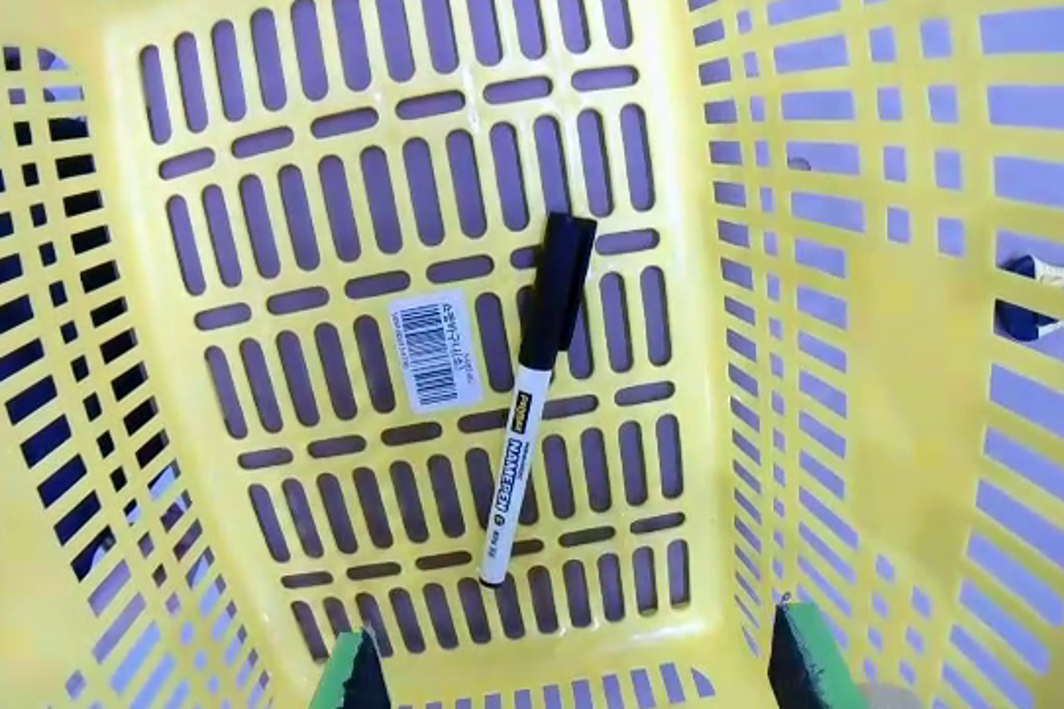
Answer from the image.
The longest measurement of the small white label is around 0.039 m.
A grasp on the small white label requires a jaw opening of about 0.024 m.
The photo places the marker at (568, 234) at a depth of 0.211 m.
